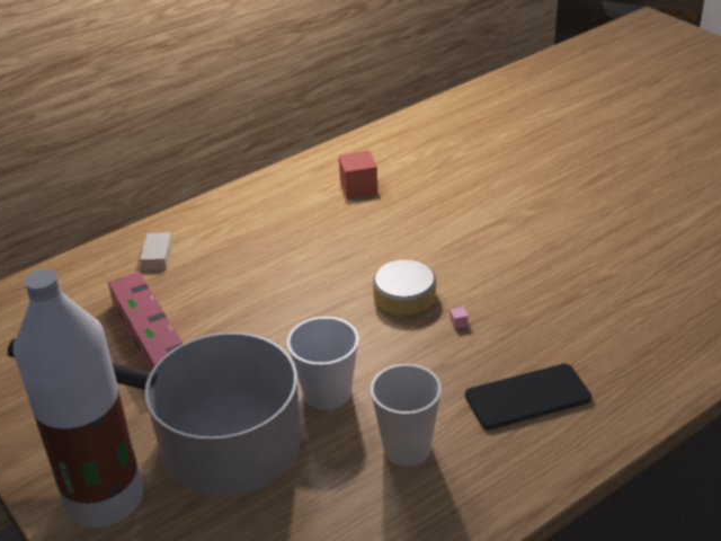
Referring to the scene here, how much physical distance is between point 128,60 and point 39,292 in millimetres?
859

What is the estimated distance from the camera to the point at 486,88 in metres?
1.888

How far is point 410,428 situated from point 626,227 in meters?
0.566

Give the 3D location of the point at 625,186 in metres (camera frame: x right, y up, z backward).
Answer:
(0.408, 0.129, -1.623)

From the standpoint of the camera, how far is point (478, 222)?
61.59 inches

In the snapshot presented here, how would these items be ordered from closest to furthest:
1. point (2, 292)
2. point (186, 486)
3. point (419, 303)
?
point (186, 486) < point (419, 303) < point (2, 292)

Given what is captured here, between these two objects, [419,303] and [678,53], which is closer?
[419,303]

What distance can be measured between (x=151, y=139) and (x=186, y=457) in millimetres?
851

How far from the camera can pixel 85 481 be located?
110.0cm

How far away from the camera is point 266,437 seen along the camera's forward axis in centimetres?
114.0

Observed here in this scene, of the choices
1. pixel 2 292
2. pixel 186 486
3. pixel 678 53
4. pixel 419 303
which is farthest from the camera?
pixel 678 53

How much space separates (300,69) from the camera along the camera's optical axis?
198.5 centimetres

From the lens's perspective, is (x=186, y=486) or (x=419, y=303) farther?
(x=419, y=303)

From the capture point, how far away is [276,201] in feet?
5.353

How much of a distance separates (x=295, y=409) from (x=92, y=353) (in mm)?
258

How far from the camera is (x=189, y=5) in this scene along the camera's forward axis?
1.772 metres

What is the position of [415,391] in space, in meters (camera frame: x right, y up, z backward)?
(0.062, -0.138, -1.203)

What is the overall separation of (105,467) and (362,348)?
0.387m

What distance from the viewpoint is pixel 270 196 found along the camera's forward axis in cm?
164.2

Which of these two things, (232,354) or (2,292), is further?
(2,292)

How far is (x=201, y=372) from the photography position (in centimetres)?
126.8

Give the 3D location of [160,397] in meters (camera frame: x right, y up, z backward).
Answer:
(-0.232, -0.147, -1.222)

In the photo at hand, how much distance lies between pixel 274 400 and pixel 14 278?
18.56 inches
